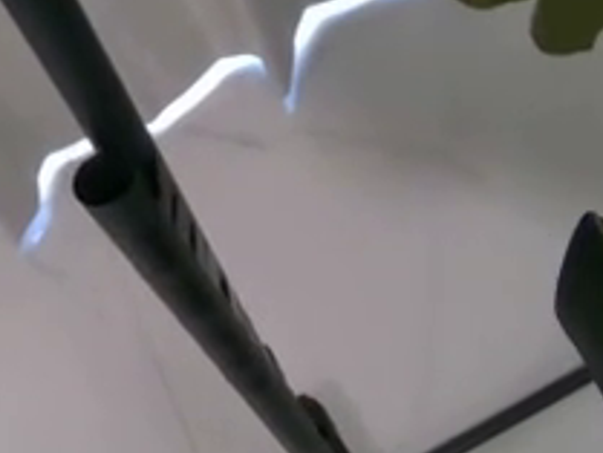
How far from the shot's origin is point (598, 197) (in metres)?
1.14

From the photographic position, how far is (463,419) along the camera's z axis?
40.93 inches

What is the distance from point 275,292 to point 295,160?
0.20 m

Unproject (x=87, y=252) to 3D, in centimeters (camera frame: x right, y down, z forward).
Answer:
(-29.3, 3.5, 125.5)

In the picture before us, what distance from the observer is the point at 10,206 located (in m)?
1.25

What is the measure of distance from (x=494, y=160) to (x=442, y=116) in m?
0.09

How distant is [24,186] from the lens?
1.27 m

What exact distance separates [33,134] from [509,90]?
2.032ft

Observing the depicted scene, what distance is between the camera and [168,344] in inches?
45.63

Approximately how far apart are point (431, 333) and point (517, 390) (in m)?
0.11

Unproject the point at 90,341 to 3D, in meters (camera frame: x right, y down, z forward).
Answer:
(-0.273, 0.150, 1.181)

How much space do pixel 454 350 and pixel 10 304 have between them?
1.926 feet

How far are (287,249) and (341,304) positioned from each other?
0.11 m

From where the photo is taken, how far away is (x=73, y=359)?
1.18 m

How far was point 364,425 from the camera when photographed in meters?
1.06

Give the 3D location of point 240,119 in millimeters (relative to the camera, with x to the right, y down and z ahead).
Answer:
(-88, -147, 1311)

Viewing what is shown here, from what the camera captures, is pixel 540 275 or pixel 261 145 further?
pixel 261 145

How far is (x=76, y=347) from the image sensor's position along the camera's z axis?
118.4cm

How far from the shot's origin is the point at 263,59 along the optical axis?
1.27m
